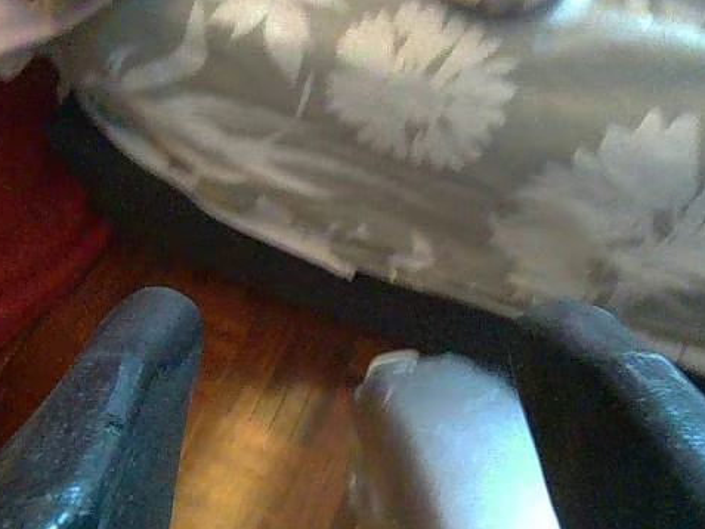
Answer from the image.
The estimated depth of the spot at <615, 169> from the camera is 326 millimetres.
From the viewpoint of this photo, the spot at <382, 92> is 346 millimetres away.
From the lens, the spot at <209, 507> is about 593 millimetres away.
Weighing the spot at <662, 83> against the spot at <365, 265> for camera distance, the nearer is the spot at <662, 83>.
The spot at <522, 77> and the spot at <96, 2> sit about 252 millimetres from each other.
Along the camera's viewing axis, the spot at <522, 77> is 320 millimetres out.
